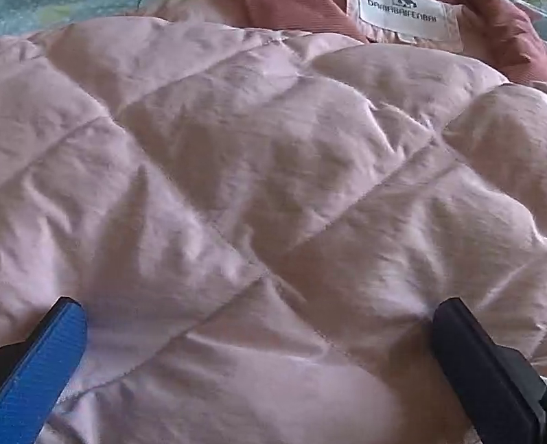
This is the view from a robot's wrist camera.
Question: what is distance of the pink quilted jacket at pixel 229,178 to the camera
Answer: Approximately 11.5 cm.

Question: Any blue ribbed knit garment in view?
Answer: no

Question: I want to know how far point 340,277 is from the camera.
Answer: About 10.2 cm from the camera.

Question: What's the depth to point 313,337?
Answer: Around 9.4 cm.

